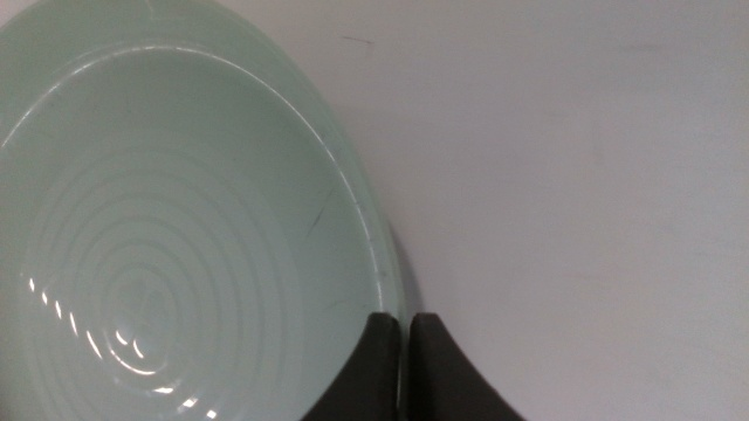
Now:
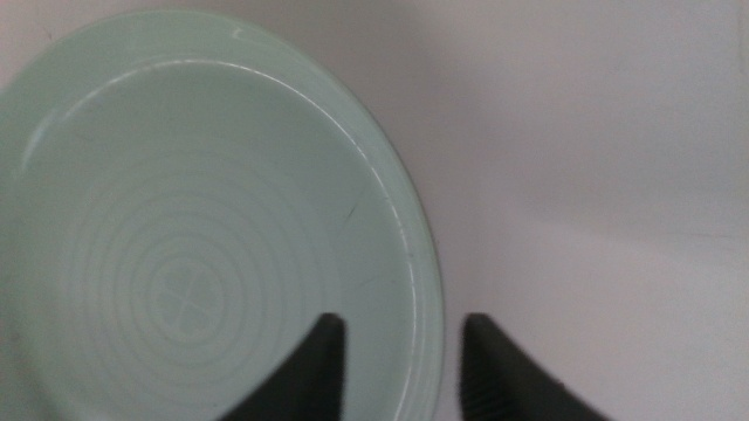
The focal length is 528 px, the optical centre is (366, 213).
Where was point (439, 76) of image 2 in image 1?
[399, 175]
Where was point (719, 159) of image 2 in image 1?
[591, 235]
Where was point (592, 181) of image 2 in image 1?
[507, 251]
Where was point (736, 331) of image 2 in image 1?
[612, 358]
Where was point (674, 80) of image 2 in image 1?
[558, 181]
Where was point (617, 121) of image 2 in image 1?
[522, 208]
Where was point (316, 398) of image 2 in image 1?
on the gripper
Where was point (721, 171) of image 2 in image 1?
[593, 243]
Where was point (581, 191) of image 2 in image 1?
[500, 257]
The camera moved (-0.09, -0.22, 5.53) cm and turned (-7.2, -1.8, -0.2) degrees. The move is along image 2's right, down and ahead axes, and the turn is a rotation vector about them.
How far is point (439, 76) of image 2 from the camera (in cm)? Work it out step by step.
Same point in image 1: (399, 175)
Lens distortion: small
Without the rotation = (399, 175) rotated by (7.2, 1.8, 0.2) degrees = (417, 107)
Shift in y = 107 - 76 = 31 px
Pixels from centre = 107 - 213 = -106 px
Depth = (focal length × move down - pixels from centre × move ahead) / shift = (528 × (-0.22) - (-106) × 5.53) / 31 = (-116.16 - (-586.18)) / 31 = 470.02 / 31 = 15.2 cm
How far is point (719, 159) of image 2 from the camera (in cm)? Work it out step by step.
Same point in image 1: (591, 235)
Lens distortion: small
Without the rotation = (591, 235) rotated by (7.2, 1.8, 0.2) degrees = (612, 169)
Shift in x = 612 - 719 = -107 px
Pixels from centre = 612 - 366 = 246 px
Depth = (focal length × move right - pixels from centre × move ahead) / shift = (528 × (-0.09) - 246 × 5.53) / (-107) = (-47.52 - 1360.38) / (-107) = -1407.9 / (-107) = 13.2 cm
